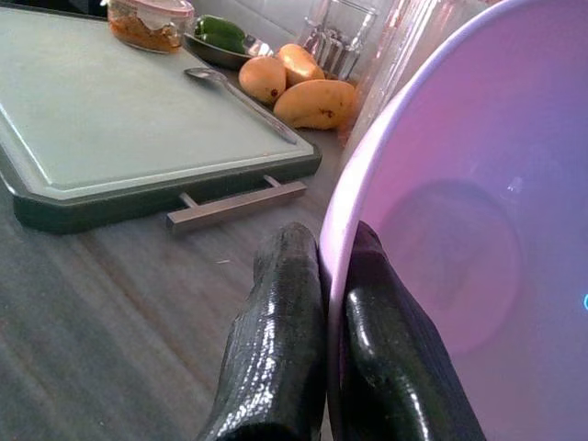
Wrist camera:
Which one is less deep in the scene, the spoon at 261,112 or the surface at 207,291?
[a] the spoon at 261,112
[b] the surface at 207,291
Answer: [b]
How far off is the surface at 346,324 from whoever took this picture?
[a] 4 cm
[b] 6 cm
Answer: [b]
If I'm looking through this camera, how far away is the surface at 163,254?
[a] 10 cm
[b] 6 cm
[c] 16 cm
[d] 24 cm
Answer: [d]
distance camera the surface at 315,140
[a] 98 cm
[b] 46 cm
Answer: [b]
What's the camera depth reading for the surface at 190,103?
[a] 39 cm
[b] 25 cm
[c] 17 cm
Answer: [a]
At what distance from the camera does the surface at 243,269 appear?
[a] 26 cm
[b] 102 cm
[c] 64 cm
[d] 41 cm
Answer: [a]
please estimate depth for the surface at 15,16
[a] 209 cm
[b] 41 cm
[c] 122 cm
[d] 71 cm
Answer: [b]
